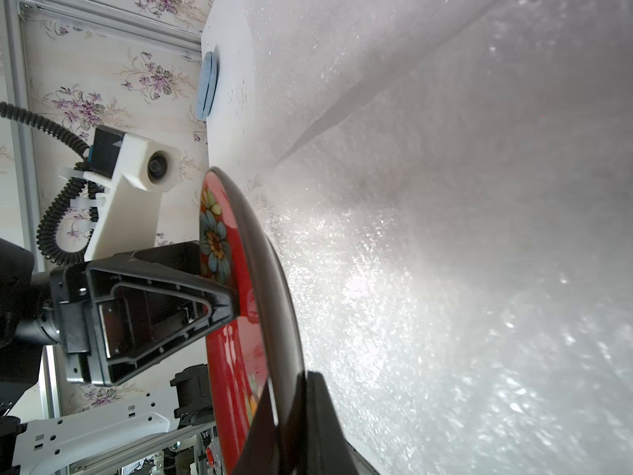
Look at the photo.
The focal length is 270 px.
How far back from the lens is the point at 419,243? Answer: Roughly 213 millimetres.
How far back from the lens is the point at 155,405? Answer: Roughly 412 millimetres.
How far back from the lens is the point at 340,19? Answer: Roughly 260 millimetres.
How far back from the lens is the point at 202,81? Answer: Roughly 602 millimetres.
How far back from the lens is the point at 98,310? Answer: Roughly 132 millimetres.
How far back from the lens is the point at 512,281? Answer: Roughly 168 millimetres.
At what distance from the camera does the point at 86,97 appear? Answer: Roughly 595 millimetres.
